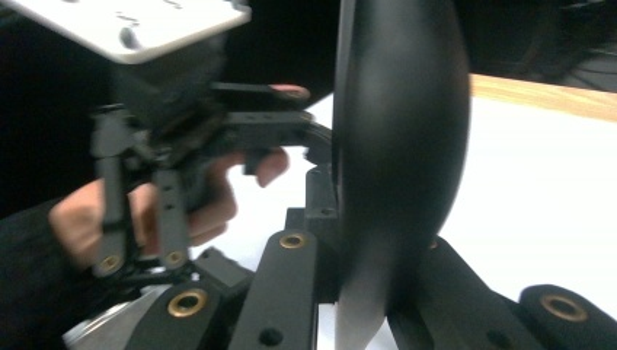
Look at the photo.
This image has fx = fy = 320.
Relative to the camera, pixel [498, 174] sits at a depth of 13.3 in.
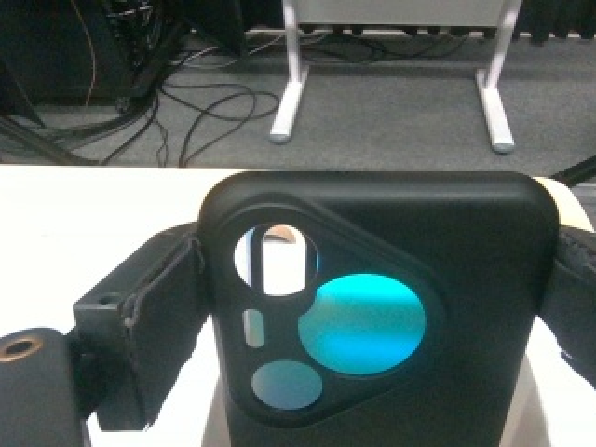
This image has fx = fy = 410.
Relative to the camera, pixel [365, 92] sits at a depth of 62.5 in.
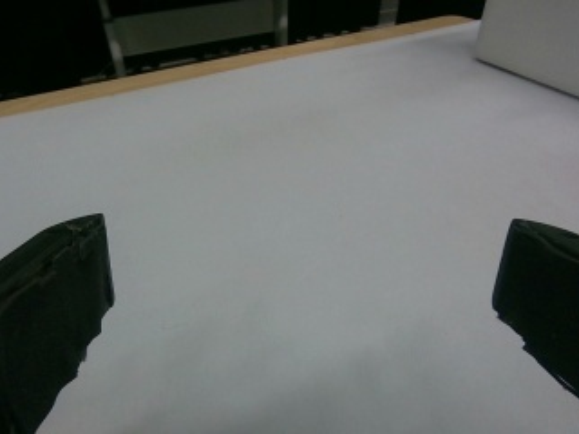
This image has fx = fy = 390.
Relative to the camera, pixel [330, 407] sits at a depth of 6.2 in.
